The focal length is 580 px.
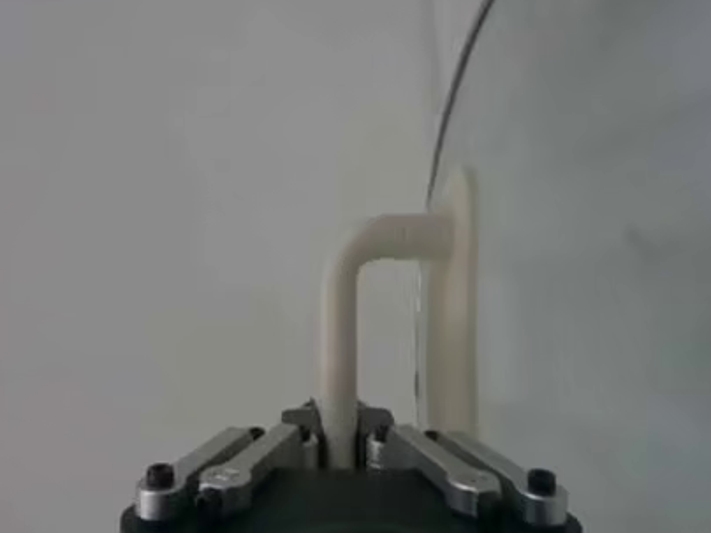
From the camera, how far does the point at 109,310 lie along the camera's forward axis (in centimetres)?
53.1

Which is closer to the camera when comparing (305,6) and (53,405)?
(53,405)

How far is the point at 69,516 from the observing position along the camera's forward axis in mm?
520

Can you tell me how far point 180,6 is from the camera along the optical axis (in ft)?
1.794

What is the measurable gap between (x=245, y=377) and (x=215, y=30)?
1.099ft

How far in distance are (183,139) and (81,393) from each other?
0.848 ft

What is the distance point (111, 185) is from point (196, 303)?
138mm

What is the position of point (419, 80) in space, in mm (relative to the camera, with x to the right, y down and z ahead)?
(62, -184, 581)

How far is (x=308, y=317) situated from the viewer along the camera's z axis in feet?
1.827

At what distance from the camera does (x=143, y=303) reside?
535 mm

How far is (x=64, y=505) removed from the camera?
519 millimetres

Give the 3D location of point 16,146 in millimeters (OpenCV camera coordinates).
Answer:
(-321, -113, 523)

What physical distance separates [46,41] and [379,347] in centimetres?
43.2

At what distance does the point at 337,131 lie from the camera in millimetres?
567

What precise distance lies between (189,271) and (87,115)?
17.8 centimetres

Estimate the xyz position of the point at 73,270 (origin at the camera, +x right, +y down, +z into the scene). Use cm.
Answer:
(-26.7, 0.3, 52.7)

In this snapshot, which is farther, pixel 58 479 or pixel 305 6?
pixel 305 6

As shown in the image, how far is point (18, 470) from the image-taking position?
51.5 centimetres

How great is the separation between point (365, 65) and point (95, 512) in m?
0.500

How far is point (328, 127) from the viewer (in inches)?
22.26
